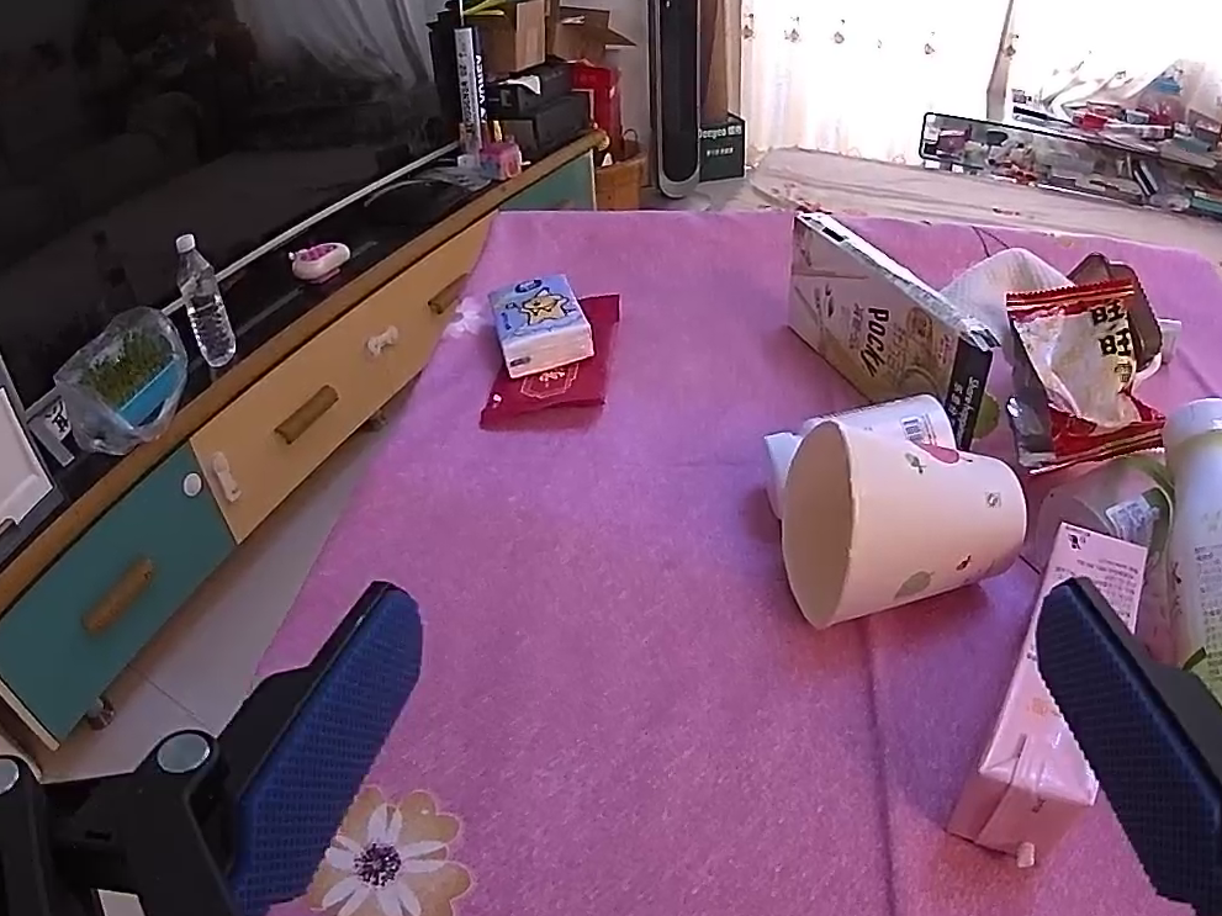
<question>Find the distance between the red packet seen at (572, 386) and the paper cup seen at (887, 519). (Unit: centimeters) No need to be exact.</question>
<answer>23 cm</answer>
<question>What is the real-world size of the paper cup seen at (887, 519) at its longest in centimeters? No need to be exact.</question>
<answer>11 cm</answer>
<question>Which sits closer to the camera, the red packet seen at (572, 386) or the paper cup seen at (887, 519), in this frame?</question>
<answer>The paper cup</answer>
